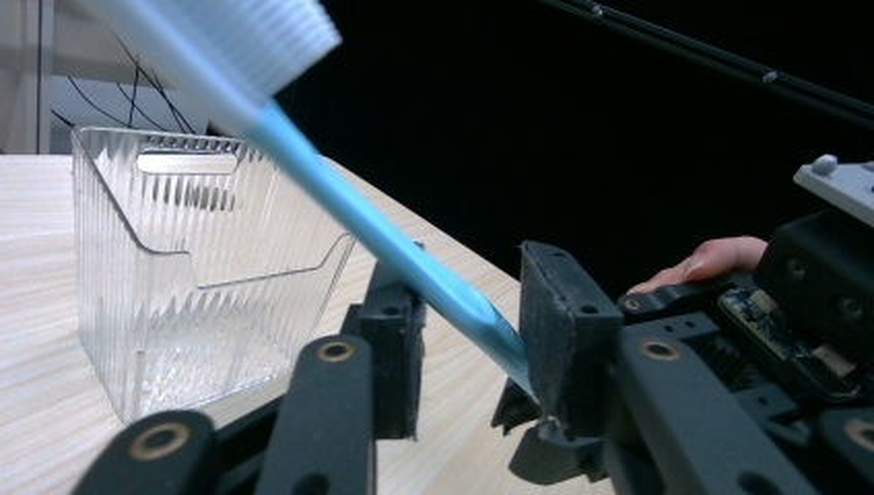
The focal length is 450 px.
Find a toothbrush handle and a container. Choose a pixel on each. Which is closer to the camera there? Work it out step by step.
Toothbrush handle: pixel (454, 298), depth ≈ 9.1 cm
Container: pixel (213, 250), depth ≈ 28.1 cm
Comparison: 9.1 < 28.1
Closer to the camera: toothbrush handle
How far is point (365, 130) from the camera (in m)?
1.055
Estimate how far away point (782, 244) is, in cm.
14.2
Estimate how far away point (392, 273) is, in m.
0.092
